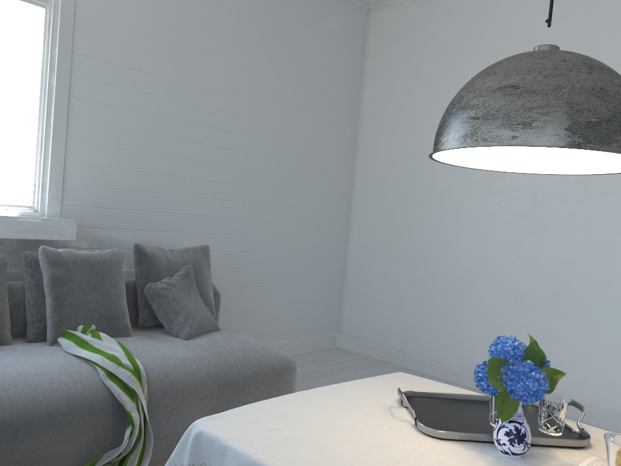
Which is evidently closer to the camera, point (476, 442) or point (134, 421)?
point (476, 442)

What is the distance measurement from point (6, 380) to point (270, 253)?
2.90 metres

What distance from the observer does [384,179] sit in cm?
555

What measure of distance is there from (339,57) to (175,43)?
6.35ft

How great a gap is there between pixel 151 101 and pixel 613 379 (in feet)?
13.3

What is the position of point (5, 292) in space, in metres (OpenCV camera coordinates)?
(-1.74, 0.28, 3.06)

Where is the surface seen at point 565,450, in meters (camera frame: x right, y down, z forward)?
(0.81, 0.66, 1.71)

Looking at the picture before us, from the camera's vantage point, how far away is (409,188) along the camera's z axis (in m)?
5.33

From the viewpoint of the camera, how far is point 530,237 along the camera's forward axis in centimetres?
449

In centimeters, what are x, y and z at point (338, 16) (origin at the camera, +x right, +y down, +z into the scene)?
(28, -230, 546)

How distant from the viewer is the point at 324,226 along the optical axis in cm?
561

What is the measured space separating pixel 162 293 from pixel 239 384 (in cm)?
85

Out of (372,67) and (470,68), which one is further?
(372,67)

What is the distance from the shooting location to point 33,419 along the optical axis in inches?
92.6

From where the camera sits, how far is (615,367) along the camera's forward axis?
158 inches

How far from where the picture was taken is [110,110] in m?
3.87

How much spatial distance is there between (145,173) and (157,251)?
2.27 ft

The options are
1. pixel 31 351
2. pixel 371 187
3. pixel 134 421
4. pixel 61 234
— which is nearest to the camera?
pixel 134 421

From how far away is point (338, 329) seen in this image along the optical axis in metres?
5.92

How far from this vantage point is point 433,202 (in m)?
5.14

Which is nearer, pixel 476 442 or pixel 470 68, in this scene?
pixel 476 442

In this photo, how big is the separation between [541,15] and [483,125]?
12.5 ft

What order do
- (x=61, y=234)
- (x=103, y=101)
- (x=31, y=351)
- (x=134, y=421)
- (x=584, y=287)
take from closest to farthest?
(x=134, y=421), (x=31, y=351), (x=61, y=234), (x=103, y=101), (x=584, y=287)
